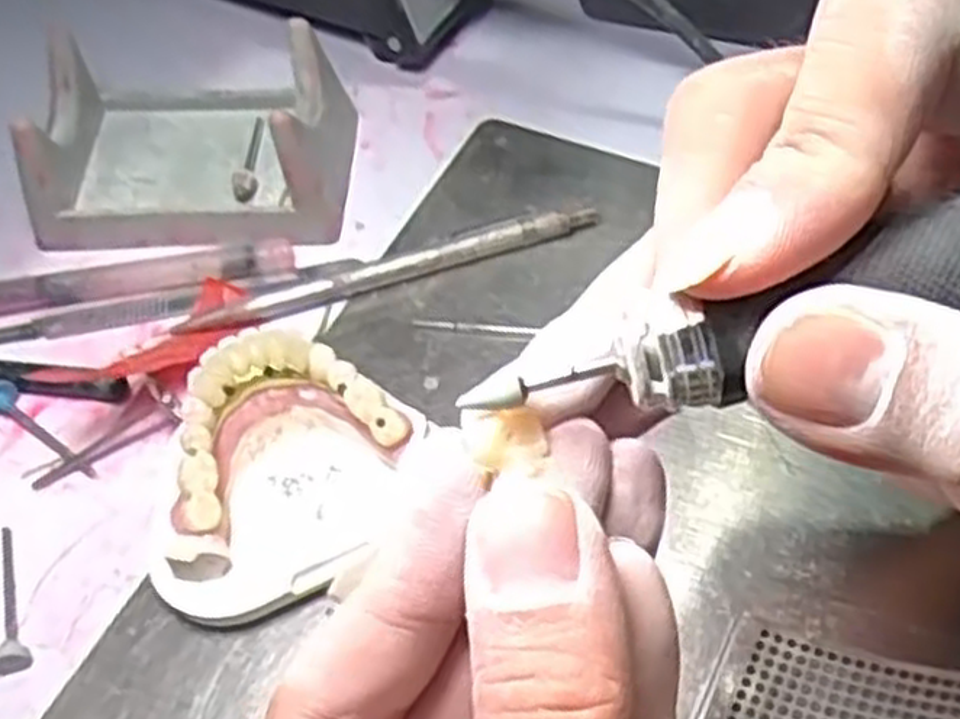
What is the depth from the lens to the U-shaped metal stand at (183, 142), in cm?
34.4
